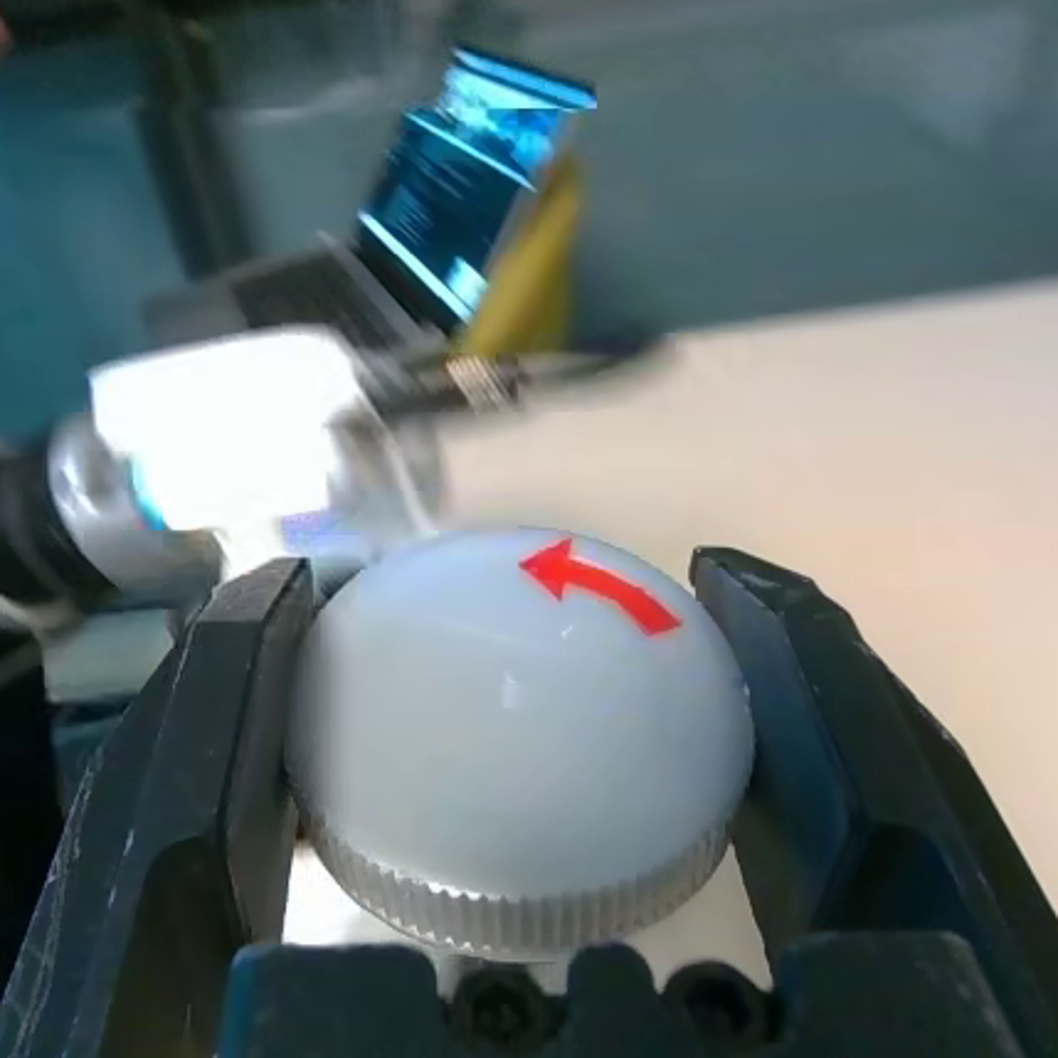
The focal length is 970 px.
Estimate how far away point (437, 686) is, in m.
0.098
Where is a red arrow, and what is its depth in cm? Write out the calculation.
Pixel: (563, 573)
Opposite edges: (541, 553), (657, 633)
Span in the image = √((657 − 541)² + (633 − 553)²) = 141 px
Actual span ≈ 1.6 cm
Distance from the camera = focal length × actual span ÷ span in the image = 970 × 1.6 ÷ 141 = 11.0 cm
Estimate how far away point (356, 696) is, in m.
0.100
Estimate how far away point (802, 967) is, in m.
0.062
